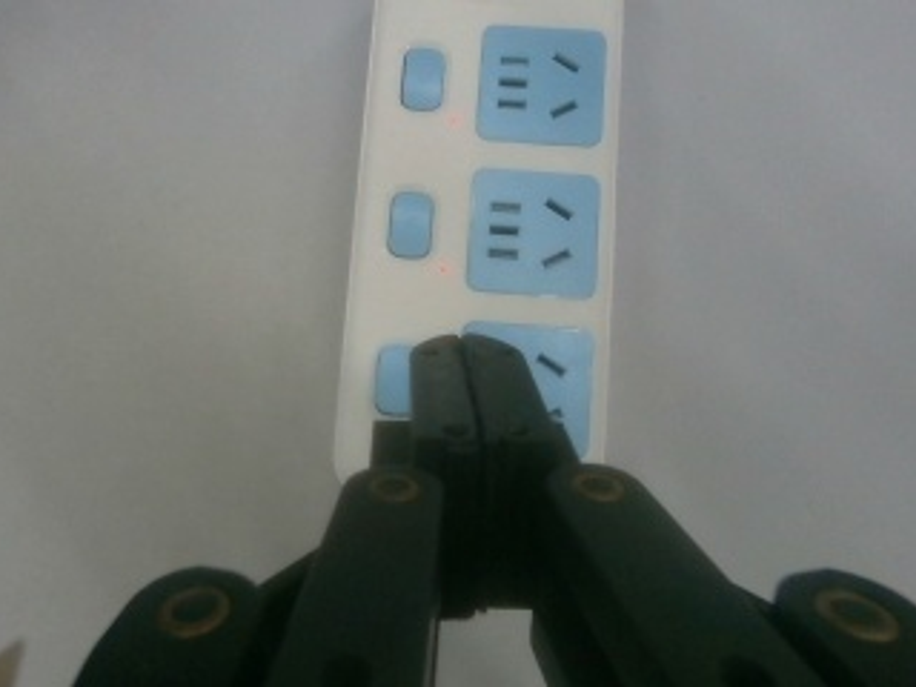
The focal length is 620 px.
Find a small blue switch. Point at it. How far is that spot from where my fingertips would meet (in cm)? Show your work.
Where the fingertips would meet: pixel (454, 379), depth ≈ 11.2 cm
Small blue switch: pixel (425, 61), depth ≈ 17.5 cm
Forward = object depth − fingertip depth = 17.5 − 11.2 = 6.3 cm
Right of the fingertips ≈ -0.3 cm
Down from the fingertips ≈ -8.6 cm
Total distance = √(forward² + right² + down²) = √(6.3² + (-0.3)² + (-8.6)²) = 10.7 cm
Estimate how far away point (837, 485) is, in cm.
18.6
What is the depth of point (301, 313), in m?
0.197
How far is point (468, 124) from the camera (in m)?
0.172
